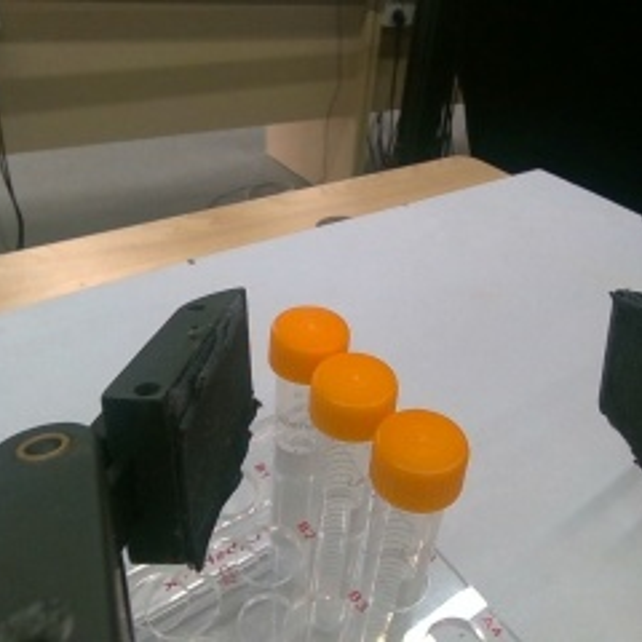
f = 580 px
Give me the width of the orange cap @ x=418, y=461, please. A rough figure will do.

2 cm

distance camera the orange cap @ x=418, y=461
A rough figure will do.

12 cm

